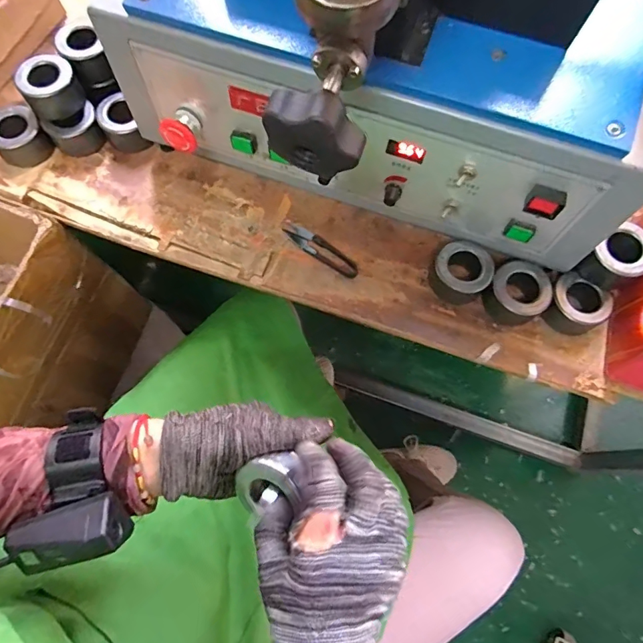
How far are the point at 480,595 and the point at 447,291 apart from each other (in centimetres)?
35.9

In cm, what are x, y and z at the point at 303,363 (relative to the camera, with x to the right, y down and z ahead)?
(-2.5, 6.0, 63.2)

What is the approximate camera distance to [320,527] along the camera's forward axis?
0.865 ft

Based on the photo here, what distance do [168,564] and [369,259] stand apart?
371 mm

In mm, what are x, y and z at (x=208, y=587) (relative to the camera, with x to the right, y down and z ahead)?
(-108, 255, 427)

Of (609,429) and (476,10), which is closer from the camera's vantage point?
(476,10)

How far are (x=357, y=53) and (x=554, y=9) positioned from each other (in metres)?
0.164

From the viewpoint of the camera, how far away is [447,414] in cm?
103.5

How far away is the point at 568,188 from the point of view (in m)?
0.374

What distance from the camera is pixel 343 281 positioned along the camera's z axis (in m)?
0.496

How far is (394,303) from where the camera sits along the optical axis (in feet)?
1.608

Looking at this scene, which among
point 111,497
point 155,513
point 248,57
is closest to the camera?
point 111,497

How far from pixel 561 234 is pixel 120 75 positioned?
0.463 meters

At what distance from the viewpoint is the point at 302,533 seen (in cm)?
26.5

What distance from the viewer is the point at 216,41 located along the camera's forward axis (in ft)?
1.204

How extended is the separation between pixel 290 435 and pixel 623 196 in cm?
32.7

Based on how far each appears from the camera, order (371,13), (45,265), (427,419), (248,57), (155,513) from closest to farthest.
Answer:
(371,13), (248,57), (155,513), (45,265), (427,419)

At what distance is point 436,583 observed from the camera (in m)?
0.514

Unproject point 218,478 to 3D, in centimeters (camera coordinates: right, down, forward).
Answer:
(-7.5, 11.6, 32.7)

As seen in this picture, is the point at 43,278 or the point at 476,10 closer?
the point at 476,10

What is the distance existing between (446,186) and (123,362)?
1.904ft

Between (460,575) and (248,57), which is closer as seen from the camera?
(248,57)

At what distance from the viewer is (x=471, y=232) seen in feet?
1.522
